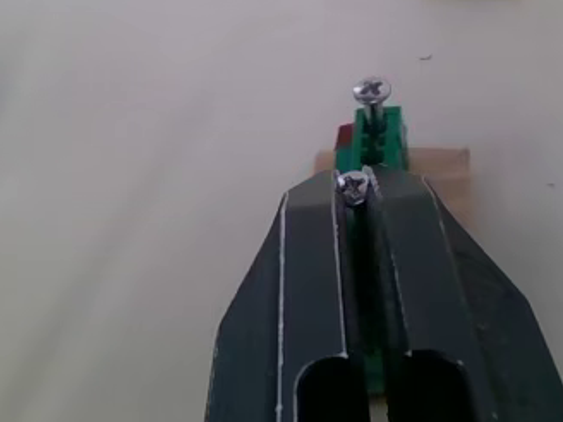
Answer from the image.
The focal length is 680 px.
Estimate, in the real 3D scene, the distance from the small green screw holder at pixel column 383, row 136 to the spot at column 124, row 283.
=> 0.056 m
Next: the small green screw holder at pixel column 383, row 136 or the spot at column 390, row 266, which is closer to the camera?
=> the spot at column 390, row 266
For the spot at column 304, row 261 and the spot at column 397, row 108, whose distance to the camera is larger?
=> the spot at column 397, row 108
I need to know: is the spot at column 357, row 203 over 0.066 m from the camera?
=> yes
